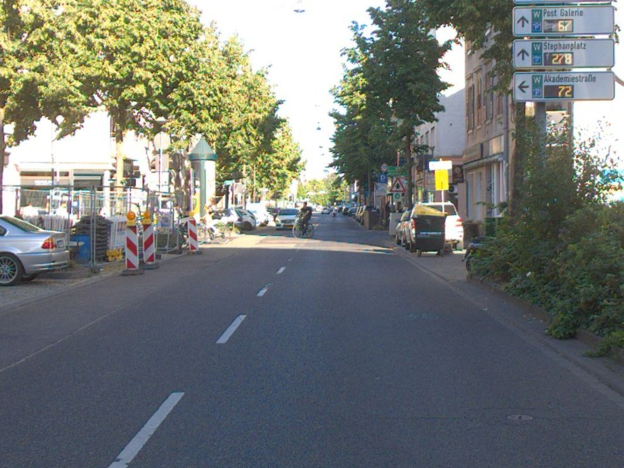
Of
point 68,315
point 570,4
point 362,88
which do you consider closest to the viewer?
point 68,315

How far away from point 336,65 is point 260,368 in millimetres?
36538

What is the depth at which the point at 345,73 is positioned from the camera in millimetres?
45384

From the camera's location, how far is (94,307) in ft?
53.8

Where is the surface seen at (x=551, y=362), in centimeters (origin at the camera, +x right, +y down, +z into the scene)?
(246, 126, 1035)

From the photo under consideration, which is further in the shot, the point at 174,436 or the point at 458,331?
the point at 458,331

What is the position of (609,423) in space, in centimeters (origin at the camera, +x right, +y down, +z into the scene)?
(217, 132, 737)

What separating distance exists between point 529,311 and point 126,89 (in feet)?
77.8

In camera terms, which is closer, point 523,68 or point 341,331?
point 341,331

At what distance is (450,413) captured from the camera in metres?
7.71

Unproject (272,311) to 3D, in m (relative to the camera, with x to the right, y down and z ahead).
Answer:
(-0.58, 1.10, 15.27)

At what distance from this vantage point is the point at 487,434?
277 inches

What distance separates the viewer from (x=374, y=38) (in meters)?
47.5

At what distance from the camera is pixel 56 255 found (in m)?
20.6

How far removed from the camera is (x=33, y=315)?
15373 millimetres

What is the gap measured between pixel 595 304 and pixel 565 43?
7635mm

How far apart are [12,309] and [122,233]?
14134mm

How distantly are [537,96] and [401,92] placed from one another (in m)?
27.2

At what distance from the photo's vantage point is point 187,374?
953 cm

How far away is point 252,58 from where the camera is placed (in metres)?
73.1

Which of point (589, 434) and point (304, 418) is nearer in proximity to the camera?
point (589, 434)

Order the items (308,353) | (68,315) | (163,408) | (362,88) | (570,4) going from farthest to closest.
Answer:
1. (362,88)
2. (570,4)
3. (68,315)
4. (308,353)
5. (163,408)

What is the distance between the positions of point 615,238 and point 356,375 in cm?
456
